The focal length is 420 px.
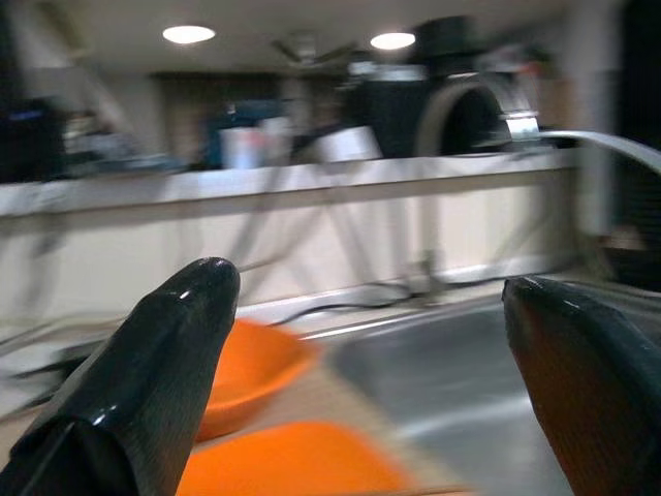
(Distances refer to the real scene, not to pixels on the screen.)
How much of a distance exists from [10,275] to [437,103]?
1.939ft

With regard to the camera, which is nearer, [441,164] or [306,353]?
[306,353]

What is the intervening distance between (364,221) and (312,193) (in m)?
0.097

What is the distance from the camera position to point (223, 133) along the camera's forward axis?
610mm

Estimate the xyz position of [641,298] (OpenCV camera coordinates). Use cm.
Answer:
(45.7, 7.2, 61.5)

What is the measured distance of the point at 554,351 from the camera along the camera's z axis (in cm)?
7.8

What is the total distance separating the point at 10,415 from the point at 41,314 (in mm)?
154

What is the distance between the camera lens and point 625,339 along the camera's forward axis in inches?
2.61

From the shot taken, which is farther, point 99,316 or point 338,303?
point 338,303

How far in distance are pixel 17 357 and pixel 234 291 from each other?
1.839ft

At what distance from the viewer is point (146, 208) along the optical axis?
55.3 cm

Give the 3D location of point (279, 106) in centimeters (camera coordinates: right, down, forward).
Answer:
(-8.1, -21.1, 61.5)

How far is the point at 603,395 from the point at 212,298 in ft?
0.234

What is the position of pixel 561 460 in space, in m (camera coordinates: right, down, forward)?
(0.042, 0.039, 0.077)

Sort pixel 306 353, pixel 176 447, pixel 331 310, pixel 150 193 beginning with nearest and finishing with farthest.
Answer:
pixel 176 447 → pixel 306 353 → pixel 150 193 → pixel 331 310

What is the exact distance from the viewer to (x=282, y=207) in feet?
2.018

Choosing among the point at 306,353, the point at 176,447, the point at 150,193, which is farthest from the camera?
the point at 150,193

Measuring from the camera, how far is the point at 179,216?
0.568 m

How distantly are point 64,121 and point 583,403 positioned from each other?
2.079 ft

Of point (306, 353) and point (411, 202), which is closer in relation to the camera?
point (306, 353)

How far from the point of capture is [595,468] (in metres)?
0.067

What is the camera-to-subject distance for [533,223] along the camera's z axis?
78.7 centimetres

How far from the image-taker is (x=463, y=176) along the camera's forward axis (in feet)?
2.323
